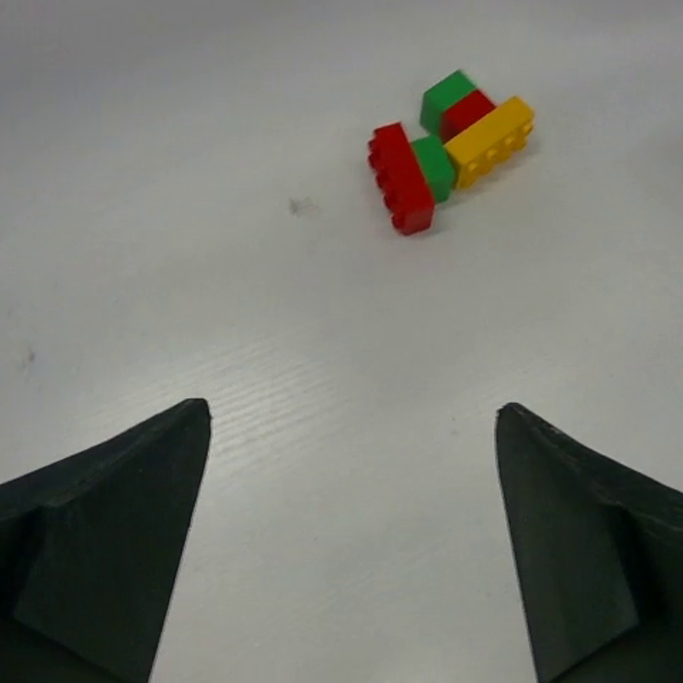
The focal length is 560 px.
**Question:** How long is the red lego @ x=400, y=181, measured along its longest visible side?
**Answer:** 6.9cm

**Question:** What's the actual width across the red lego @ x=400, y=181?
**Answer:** 2.8cm

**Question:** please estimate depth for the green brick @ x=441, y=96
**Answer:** 35.9cm

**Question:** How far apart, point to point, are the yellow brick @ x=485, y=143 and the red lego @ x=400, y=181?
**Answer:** 6.1cm

